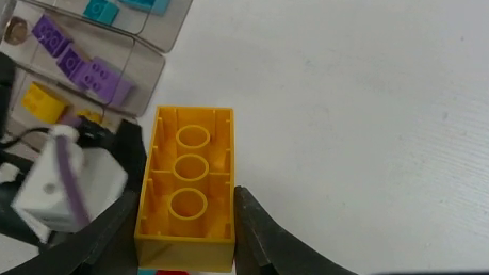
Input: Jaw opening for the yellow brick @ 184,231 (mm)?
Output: Around 31 mm across.
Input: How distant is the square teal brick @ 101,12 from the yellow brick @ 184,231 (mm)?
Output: They're about 441 mm apart.
